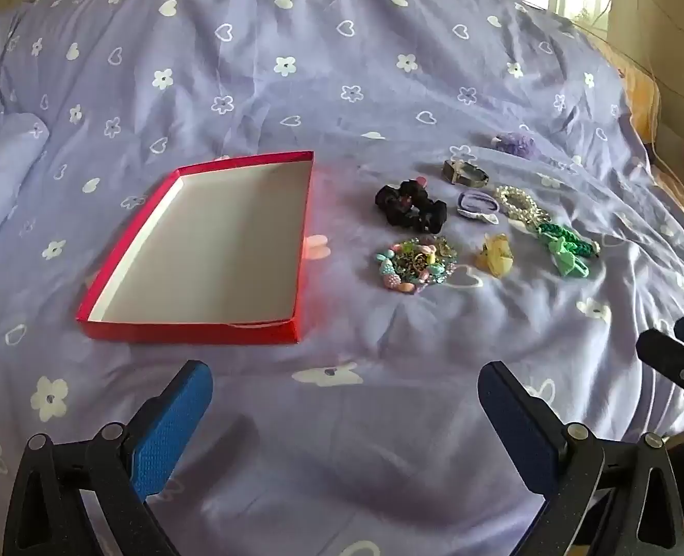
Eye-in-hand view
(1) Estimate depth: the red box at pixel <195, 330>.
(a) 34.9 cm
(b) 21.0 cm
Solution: b
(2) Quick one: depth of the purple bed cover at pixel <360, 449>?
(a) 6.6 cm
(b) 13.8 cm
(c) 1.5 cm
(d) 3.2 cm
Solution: b
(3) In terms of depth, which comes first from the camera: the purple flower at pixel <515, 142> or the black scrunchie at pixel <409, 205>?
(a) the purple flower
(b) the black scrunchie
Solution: b
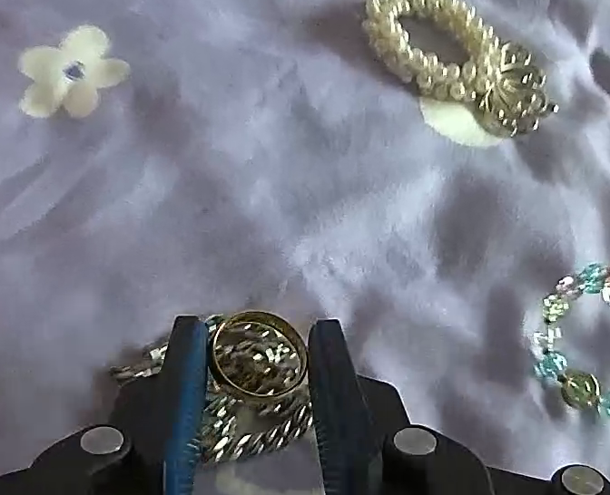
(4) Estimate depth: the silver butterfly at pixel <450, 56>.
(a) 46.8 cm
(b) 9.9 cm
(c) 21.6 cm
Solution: c
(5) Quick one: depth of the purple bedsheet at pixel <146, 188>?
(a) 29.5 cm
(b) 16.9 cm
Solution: b
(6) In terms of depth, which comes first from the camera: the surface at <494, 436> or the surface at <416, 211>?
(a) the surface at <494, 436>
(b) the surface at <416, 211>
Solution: a
